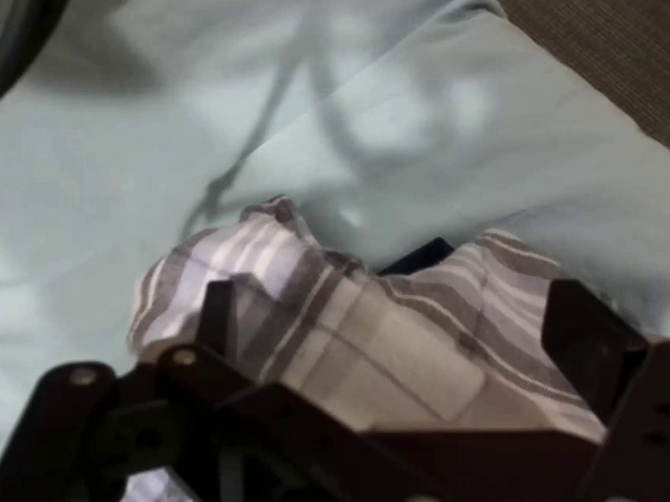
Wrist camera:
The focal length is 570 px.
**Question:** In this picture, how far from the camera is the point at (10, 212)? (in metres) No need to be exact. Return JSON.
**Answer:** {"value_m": 0.34}

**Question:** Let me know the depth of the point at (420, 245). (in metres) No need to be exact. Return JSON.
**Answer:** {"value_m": 0.29}

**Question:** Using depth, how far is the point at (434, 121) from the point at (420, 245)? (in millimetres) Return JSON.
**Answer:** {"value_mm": 66}

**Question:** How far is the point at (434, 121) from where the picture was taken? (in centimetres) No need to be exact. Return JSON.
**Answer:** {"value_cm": 30}

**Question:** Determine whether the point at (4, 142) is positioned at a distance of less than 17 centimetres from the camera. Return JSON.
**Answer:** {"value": false}

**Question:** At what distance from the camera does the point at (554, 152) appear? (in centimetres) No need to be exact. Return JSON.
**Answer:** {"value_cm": 28}

